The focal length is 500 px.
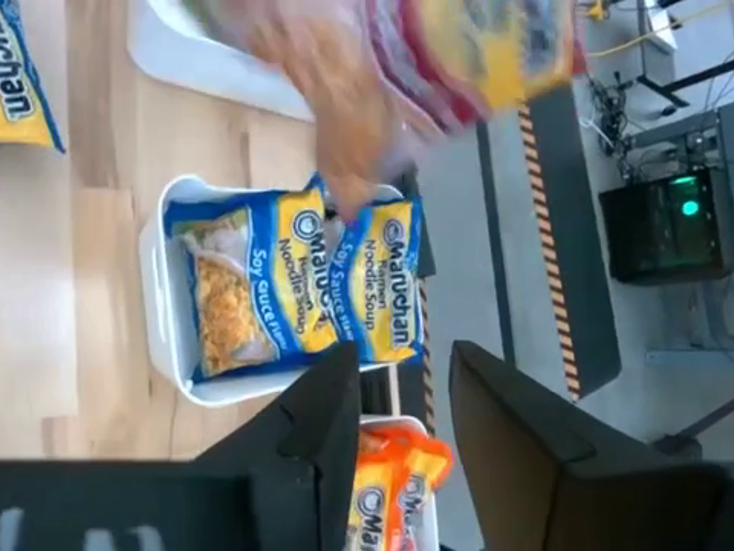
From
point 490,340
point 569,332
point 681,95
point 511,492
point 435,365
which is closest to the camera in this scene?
point 511,492

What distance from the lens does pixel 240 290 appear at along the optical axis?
338 mm

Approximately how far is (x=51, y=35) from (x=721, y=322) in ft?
9.597

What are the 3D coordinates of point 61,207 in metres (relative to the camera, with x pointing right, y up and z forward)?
(-0.202, 0.045, 0.322)

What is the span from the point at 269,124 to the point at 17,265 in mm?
220

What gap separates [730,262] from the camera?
85.56 inches

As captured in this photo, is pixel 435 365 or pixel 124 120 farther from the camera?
pixel 435 365

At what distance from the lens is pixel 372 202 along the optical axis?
394mm

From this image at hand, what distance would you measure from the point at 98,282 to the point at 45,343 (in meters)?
0.050

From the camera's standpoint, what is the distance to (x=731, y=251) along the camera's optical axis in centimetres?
218.7

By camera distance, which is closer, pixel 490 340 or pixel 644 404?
pixel 490 340

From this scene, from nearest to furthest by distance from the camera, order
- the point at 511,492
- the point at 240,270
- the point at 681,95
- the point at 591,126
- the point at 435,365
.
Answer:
the point at 511,492, the point at 240,270, the point at 435,365, the point at 591,126, the point at 681,95

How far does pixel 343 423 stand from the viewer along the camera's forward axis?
7.6 centimetres

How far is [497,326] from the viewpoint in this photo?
1.885 m

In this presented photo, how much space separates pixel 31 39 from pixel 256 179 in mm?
175

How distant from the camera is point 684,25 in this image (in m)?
2.929

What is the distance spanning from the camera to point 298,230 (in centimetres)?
34.2

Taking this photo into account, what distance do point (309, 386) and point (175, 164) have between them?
0.337 m

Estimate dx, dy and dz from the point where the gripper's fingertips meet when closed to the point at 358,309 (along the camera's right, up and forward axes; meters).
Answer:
(-0.015, -0.007, 0.270)

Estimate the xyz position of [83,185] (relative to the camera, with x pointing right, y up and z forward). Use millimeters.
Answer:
(-192, 61, 331)

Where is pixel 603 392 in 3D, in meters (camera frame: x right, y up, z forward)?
(1.091, -0.541, 2.283)

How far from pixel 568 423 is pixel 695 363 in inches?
118.19

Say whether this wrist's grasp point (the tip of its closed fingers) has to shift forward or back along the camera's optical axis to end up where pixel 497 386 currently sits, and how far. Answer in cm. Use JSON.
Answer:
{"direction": "back", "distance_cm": 2.9}

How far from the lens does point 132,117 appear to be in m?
0.355

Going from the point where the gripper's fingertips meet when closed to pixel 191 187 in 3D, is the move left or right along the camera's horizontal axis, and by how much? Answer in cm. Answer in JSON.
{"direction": "left", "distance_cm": 11.9}

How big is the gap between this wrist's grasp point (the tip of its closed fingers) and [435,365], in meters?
1.598
